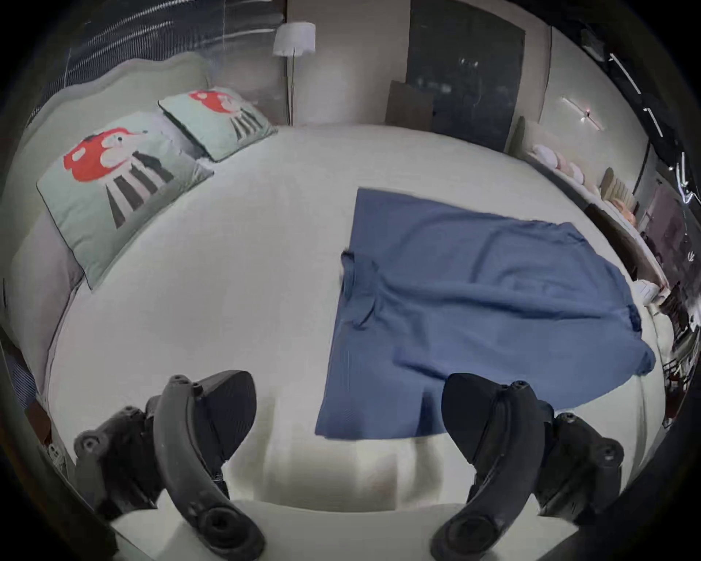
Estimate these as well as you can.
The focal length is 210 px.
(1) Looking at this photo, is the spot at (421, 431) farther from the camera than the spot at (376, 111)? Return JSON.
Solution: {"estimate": false}
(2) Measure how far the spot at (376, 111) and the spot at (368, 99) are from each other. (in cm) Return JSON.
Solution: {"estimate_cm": 17.3}
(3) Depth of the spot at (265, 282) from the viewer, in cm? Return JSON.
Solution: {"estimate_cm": 20.6}
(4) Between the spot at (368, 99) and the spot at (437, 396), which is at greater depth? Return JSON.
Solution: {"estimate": "spot at (368, 99)"}
